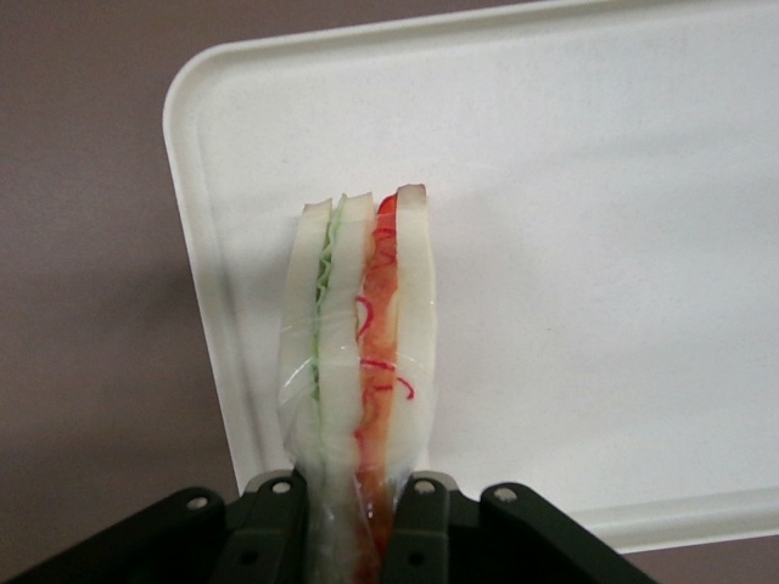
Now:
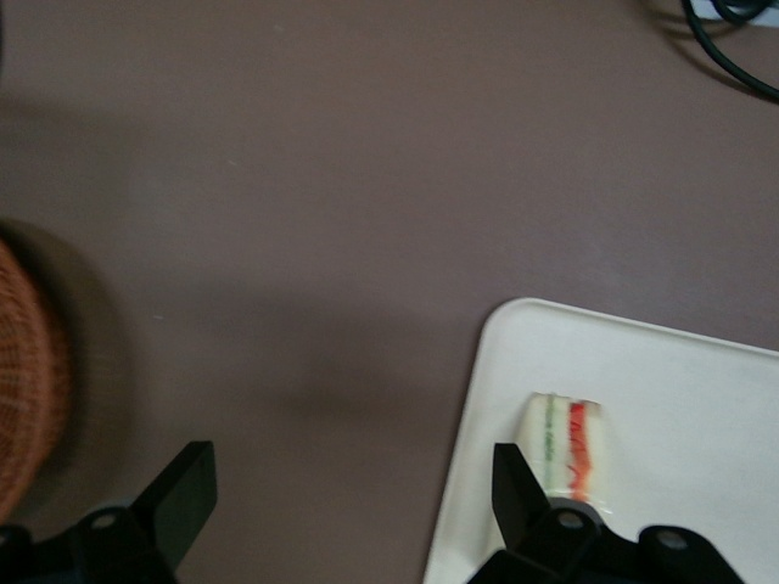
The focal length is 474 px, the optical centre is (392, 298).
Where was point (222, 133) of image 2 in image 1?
out of view
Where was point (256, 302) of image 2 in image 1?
out of view
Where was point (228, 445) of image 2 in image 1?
out of view
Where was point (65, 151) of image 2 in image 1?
out of view
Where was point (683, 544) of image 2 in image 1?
on the gripper
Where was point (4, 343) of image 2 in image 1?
out of view
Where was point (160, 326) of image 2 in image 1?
out of view
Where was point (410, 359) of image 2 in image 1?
[95, 231]
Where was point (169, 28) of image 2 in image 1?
out of view
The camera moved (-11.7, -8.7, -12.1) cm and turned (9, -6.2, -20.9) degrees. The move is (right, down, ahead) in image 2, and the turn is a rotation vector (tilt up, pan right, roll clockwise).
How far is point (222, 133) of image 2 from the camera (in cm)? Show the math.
Same point in image 1: out of view, so can't triangulate
Depth by eye ≈ 38.2 cm
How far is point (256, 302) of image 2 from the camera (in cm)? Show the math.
Same point in image 1: out of view, so can't triangulate
Depth by eye ≈ 37.9 cm
